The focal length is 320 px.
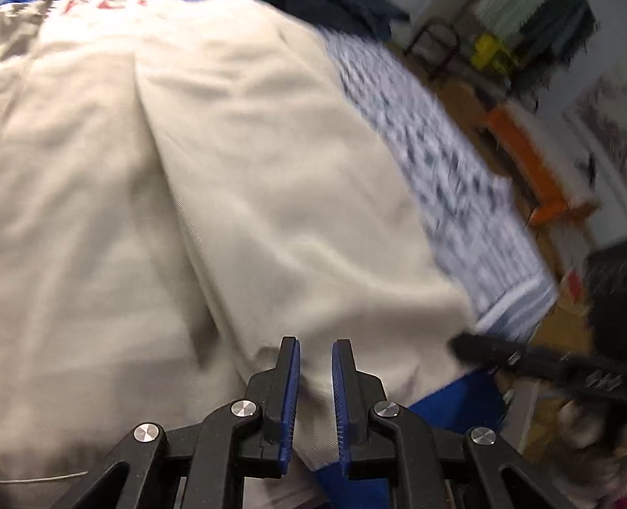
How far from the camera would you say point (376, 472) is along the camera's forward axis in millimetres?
62

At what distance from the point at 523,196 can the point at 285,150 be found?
6.193 ft

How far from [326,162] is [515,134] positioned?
188.7cm

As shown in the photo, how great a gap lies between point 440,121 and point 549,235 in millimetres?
1658

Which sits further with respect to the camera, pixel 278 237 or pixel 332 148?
pixel 332 148

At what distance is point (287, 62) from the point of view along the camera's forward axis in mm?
221

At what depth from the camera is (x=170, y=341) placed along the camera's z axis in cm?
12.8

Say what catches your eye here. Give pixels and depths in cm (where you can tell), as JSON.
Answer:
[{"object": "orange stool", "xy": [529, 160], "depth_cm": 146.0}, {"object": "cluttered rack", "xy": [534, 5]}]

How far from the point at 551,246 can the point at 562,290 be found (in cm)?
28.7

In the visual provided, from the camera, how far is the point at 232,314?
12.4cm

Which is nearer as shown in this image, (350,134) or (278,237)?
(278,237)

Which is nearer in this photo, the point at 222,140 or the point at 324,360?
the point at 324,360

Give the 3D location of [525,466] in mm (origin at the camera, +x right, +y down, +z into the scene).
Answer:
(48, 47, 47)

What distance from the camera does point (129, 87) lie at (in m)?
0.188

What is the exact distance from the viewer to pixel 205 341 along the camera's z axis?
136 millimetres

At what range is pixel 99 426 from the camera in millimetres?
94

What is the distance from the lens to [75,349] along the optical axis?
0.105 m

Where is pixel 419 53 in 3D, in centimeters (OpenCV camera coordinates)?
(84.2, -161.5, 205.2)
